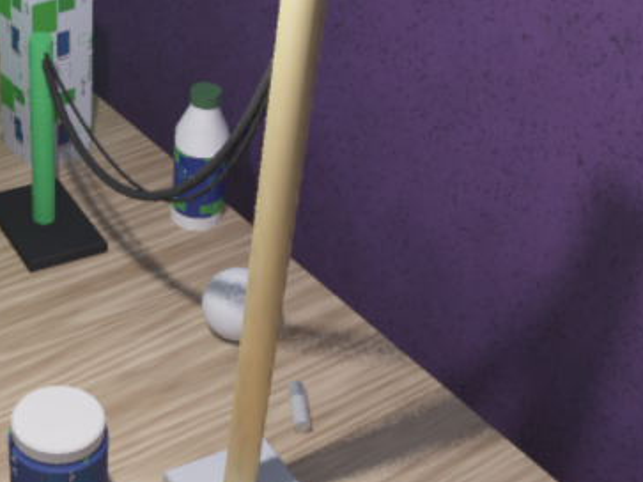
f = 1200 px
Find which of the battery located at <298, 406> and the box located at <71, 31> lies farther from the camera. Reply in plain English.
Of the battery located at <298, 406> and the box located at <71, 31>, the more distant from the viewpoint is the box.
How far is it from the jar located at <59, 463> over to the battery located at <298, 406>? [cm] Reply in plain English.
Between the jar located at <59, 463> and the battery located at <298, 406>, the distance is 25.6 centimeters.
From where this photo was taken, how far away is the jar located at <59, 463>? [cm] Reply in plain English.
The z-distance from the camera to the jar located at <59, 463> is 83.9 centimeters.
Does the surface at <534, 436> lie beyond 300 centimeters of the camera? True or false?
false
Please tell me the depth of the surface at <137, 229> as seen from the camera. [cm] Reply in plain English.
In camera coordinates, the surface at <137, 229> has a depth of 122.6 centimeters.
